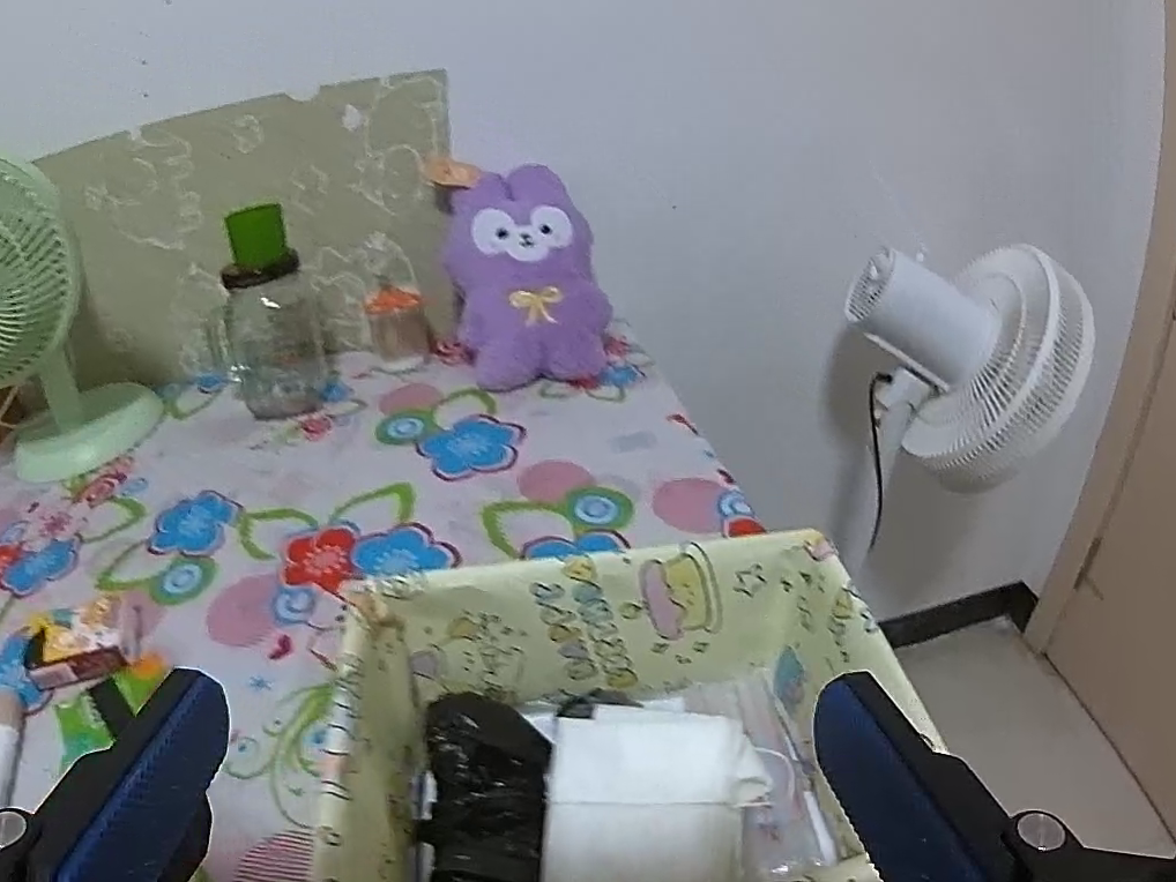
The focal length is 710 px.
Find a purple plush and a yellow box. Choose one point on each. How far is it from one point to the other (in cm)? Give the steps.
Purple plush: at (526, 297), depth: about 60.6 cm
Yellow box: at (595, 608), depth: about 28.7 cm
Difference in the image plane: about 21.1 cm
Depth difference = 60.6 - 28.7 = 31.9 cm
Straight-line distance = sqrt(difference in the image plane^2 + depth difference^2) = sqrt(21.1^2 + 31.9^2) = 38.2 cm
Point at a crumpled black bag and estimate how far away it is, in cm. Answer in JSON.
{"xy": [485, 811], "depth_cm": 25.0}
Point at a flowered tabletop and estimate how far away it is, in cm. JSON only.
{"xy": [479, 424], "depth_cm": 58.1}
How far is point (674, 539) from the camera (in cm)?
43.9
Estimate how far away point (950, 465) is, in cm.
64.7
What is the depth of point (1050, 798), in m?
0.87
